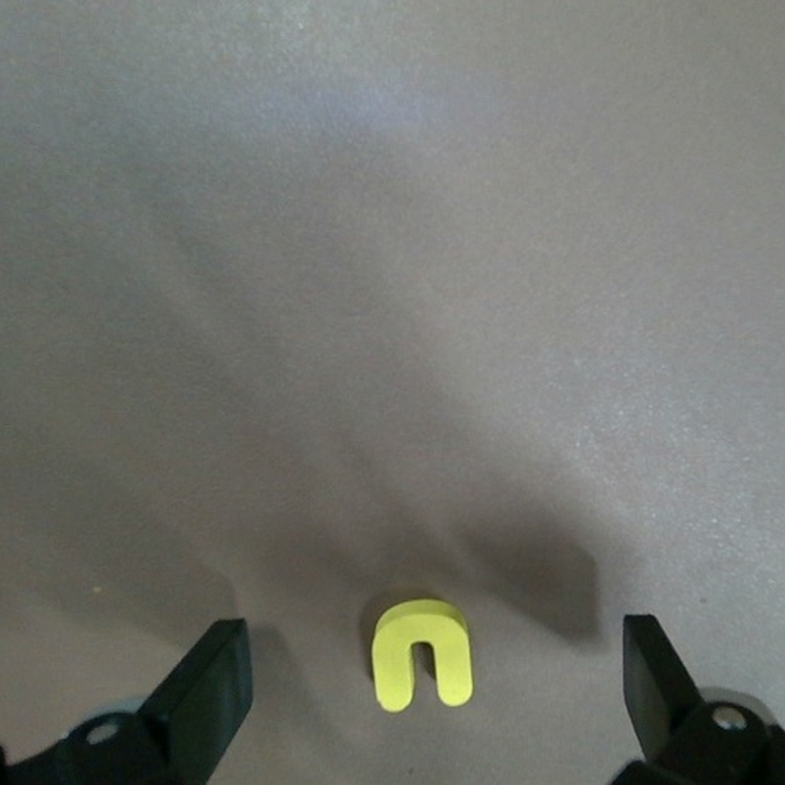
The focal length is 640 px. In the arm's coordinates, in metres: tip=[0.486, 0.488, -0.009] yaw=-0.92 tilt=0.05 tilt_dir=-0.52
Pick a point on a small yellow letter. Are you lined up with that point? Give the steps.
Small yellow letter: at (421, 627)
Where the gripper would land: (437, 625)
Gap right in the image ≈ -0.004 m
Gap up in the image ≈ 0.007 m
Image right, in the arm's axes = (cos(yaw), sin(yaw)) = (cos(-0.92), sin(-0.92)) = (0.606, -0.796)
Image up, in the arm's axes = (-sin(yaw), cos(yaw)) = (0.796, 0.606)
Move = gap right × image right + gap up × image up = -0.004 × (0.606, -0.796) + 0.007 × (0.796, 0.606) = (0.003, 0.007) m
Target = tip + move = (0.486, 0.488) + (0.003, 0.007) = (0.489, 0.495) m
Distance to move = √(0.003² + 0.007²) = 0.008 m
Lined up (within 0.02 m)? 0.008 < 0.02, so yes
